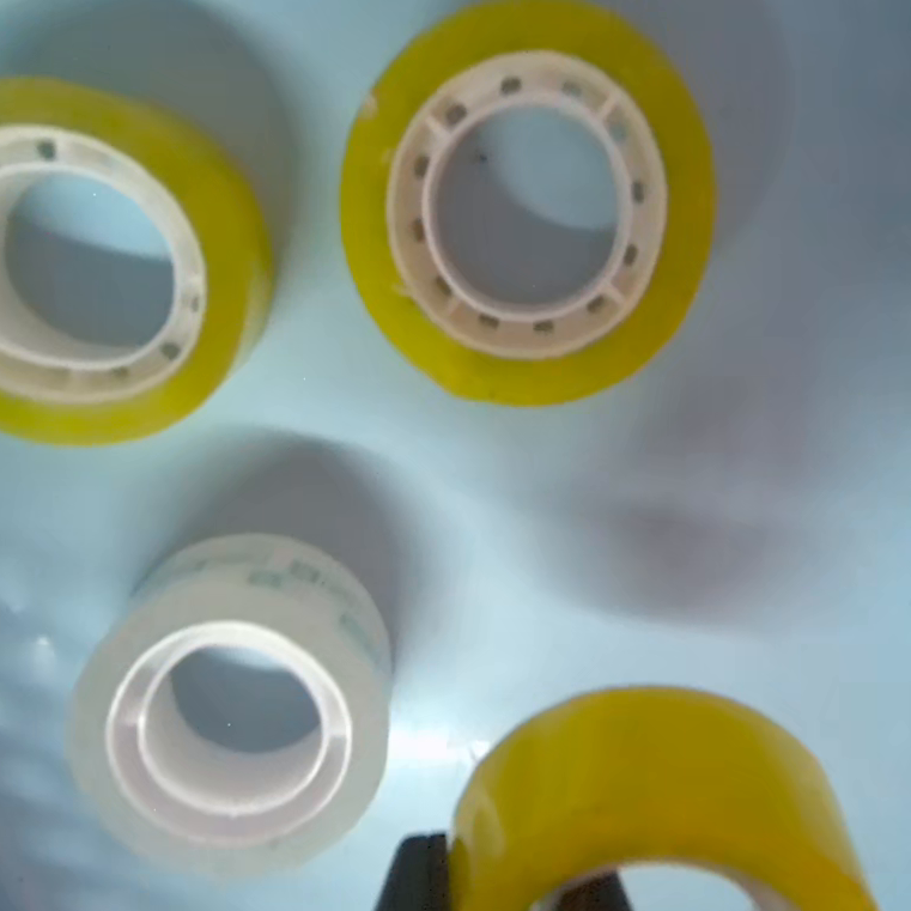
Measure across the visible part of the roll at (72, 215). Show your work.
True span ≈ 4.4 cm
Edge pixels: (14, 435), (105, 94)
Span in the image = √((105 − 14)² + (435 − 94)²) = 353 px
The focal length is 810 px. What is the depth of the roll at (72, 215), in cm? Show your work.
Distance from the camera = focal length × true span ÷ span in the image = 810 × 4.4 ÷ 353 = 10.1 cm
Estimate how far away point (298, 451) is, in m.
0.13
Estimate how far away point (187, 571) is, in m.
0.12
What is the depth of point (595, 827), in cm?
7.7
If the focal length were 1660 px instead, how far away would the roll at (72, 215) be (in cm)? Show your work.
Distance from the camera = focal length × true span ÷ span in the image = 1660 × 4.4 ÷ 353 = 20.7 cm
